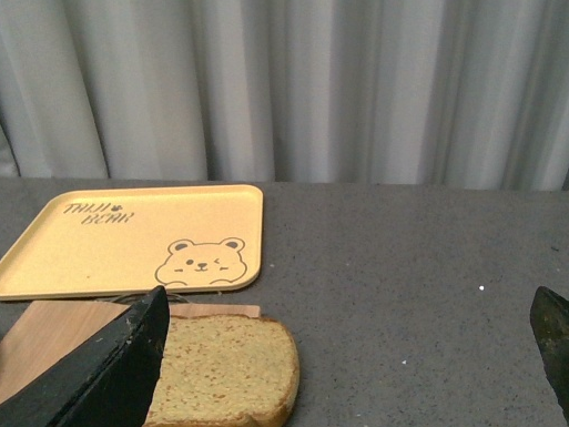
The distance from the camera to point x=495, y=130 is 64.5 cm.
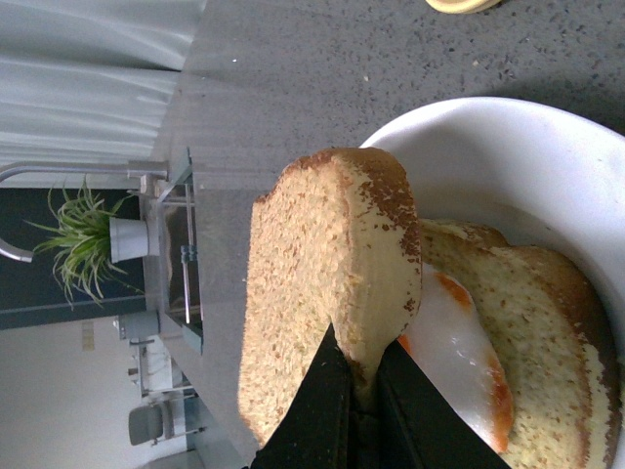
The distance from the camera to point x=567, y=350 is 10.7 cm.
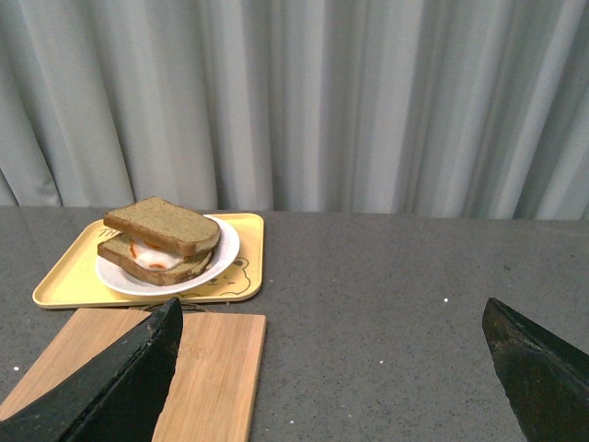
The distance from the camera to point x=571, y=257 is 58.4 cm.
